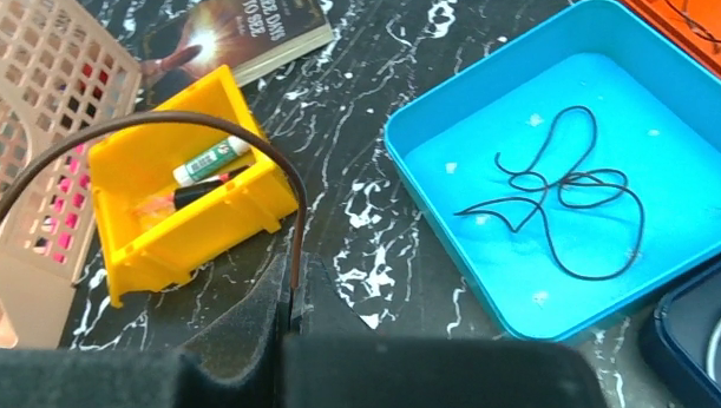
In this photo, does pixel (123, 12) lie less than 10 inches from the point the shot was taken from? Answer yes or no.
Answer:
No.
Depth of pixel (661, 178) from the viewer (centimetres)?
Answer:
35.3 centimetres.
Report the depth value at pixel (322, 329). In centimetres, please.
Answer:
8.5 centimetres.
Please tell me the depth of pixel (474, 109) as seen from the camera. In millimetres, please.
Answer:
412 millimetres.
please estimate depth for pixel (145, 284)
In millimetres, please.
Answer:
403 millimetres.
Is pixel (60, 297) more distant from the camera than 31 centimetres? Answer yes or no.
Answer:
Yes.
